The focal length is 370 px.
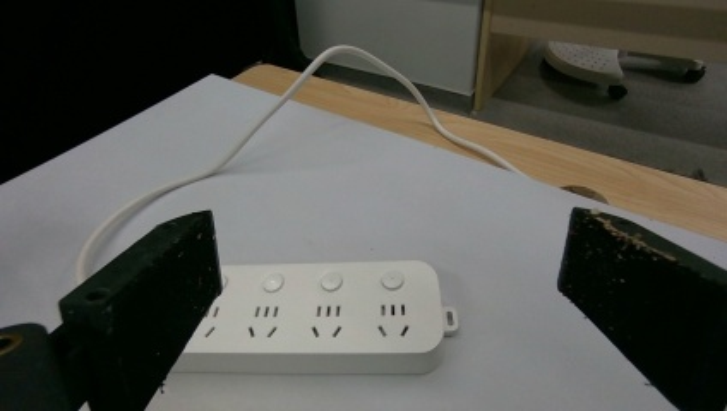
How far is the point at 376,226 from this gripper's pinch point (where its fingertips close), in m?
0.221

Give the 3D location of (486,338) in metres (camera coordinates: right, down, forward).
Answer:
(0.083, 0.090, 0.250)

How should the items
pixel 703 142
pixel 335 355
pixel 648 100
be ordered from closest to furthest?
pixel 335 355
pixel 703 142
pixel 648 100

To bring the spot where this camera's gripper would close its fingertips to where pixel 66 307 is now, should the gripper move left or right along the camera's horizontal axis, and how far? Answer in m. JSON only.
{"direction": "left", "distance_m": 0.054}

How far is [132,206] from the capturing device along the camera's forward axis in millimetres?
381

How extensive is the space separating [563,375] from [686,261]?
198 mm

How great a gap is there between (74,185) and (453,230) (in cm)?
43.2

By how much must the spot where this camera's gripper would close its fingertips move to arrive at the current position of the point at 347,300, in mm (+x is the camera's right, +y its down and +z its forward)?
(-19, 57, 135)

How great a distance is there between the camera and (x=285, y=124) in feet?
1.573

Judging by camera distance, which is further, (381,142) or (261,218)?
(381,142)

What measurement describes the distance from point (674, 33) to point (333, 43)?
4.337 feet

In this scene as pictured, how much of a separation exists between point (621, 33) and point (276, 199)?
1.347 m

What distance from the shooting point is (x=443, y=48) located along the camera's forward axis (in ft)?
4.963

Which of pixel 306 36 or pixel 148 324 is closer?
pixel 148 324

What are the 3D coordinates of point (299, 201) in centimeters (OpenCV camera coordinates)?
(-6.3, -0.4, 36.9)

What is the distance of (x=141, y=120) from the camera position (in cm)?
53.4

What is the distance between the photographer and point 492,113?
1612 millimetres

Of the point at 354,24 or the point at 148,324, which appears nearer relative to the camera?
the point at 148,324

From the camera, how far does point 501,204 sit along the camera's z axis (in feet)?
1.105

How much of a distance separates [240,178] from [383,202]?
163mm

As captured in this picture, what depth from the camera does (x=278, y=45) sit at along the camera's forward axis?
1.193 m

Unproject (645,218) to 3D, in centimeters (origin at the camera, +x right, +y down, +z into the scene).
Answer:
(23.8, 1.1, 31.2)

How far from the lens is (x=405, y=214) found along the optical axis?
0.340 meters

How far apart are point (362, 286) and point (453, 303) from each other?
0.070 meters

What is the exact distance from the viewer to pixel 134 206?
15.05 inches

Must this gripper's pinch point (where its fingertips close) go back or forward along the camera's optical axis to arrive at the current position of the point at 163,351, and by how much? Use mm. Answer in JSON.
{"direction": "back", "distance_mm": 43}

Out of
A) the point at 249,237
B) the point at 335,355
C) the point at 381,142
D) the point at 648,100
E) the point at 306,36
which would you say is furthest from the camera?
the point at 306,36
